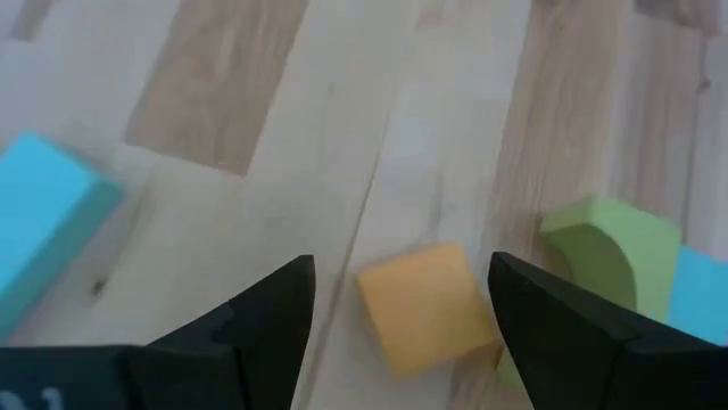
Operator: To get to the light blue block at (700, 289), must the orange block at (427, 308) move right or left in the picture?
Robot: right
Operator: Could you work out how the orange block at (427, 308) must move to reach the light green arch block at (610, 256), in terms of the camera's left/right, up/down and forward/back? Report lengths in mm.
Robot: right by 54; up by 17; back by 7
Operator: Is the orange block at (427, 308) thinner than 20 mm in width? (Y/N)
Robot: N
